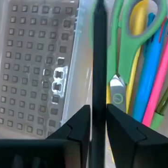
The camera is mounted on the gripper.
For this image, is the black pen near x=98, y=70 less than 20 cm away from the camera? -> Yes
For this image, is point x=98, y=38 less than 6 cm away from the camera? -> No
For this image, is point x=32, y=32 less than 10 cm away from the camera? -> No
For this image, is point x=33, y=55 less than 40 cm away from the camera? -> Yes
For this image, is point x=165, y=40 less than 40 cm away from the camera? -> Yes
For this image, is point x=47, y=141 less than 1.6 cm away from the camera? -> No
